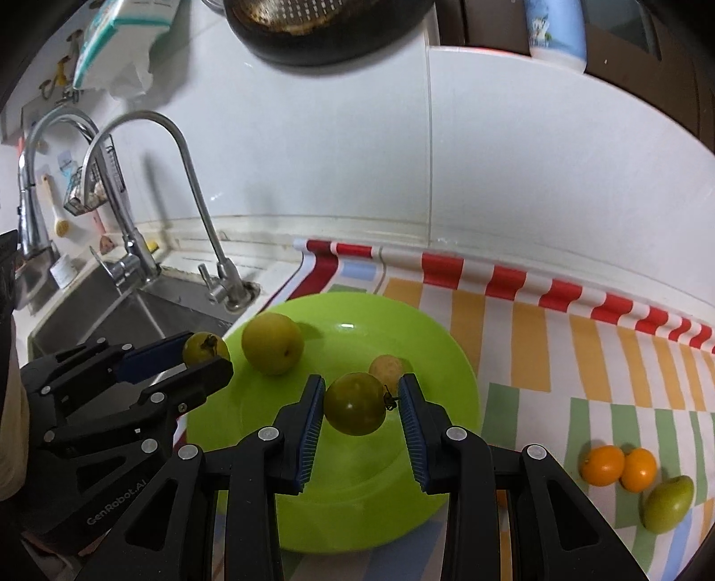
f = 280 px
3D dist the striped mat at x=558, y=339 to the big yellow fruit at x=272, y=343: 26 centimeters.
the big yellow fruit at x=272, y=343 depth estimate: 20 centimeters.
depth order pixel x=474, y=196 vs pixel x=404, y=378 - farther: Pixel x=474, y=196.
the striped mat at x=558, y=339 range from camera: 22 centimeters.
